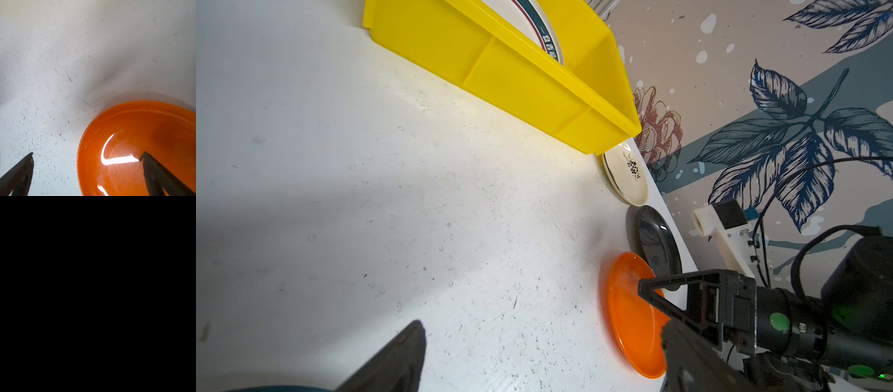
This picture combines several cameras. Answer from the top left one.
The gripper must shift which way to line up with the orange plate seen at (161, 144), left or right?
right
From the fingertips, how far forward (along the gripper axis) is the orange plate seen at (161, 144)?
0.014 meters
